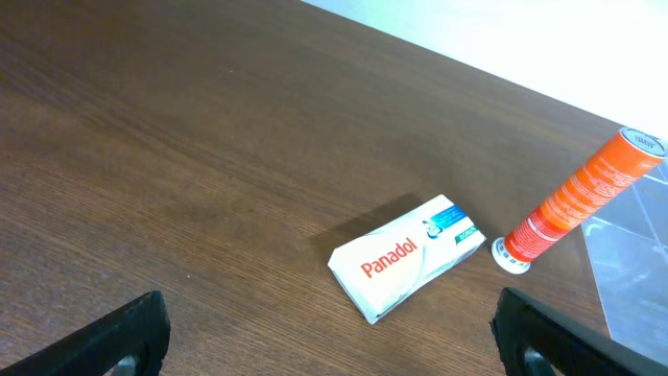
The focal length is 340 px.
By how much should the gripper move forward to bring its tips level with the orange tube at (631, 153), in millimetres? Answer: 116 mm from the fingertips.
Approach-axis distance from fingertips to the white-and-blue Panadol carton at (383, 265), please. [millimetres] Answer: Still 113 mm.
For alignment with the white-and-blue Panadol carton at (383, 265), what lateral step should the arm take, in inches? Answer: Around 1.3 in right.
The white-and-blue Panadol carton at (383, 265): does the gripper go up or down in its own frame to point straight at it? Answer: It's down.
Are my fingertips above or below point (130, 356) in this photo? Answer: The fingertips appear above point (130, 356) in the photo.
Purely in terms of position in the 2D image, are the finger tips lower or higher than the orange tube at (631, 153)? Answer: In the 2D image, the finger tips appear lower than the orange tube at (631, 153).
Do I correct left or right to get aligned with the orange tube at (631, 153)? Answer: Looks like right.
